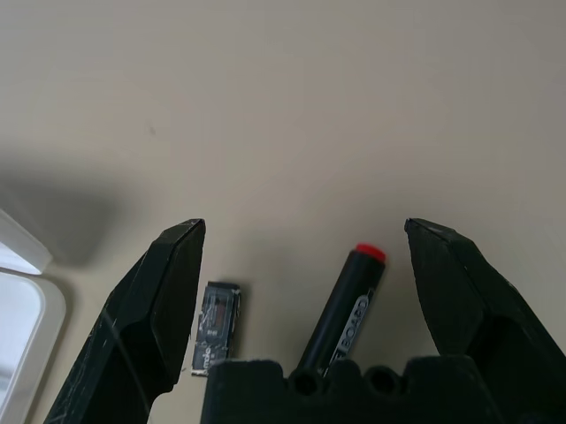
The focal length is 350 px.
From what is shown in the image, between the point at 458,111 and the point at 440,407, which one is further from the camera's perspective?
the point at 458,111

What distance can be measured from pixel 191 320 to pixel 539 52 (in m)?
0.246

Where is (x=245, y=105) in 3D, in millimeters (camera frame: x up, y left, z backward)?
(62, 19, -204)

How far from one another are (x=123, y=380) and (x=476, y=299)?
79mm

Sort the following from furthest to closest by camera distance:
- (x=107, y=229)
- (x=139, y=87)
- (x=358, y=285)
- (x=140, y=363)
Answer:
1. (x=139, y=87)
2. (x=107, y=229)
3. (x=358, y=285)
4. (x=140, y=363)

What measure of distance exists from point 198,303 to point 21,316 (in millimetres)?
86

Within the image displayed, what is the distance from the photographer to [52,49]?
21.9 centimetres

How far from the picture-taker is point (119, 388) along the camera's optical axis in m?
0.070

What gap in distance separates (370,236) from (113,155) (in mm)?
151

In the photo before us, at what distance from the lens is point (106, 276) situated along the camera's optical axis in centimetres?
17.9

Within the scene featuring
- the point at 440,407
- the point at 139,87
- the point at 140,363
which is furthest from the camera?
the point at 139,87

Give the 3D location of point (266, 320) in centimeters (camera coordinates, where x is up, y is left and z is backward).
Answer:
(-5.3, 0.5, -17.0)

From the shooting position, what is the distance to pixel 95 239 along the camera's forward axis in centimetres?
18.6

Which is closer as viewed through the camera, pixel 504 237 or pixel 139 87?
pixel 504 237

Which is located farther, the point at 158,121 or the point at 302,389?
the point at 158,121

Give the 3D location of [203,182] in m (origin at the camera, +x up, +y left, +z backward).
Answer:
(0.016, 0.040, -0.192)

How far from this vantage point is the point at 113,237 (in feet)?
0.610

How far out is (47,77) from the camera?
0.215 m

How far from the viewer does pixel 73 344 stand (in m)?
0.169

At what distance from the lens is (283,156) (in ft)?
0.637

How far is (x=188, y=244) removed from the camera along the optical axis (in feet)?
0.341

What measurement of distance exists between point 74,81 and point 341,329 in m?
0.211

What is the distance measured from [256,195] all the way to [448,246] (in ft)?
0.368
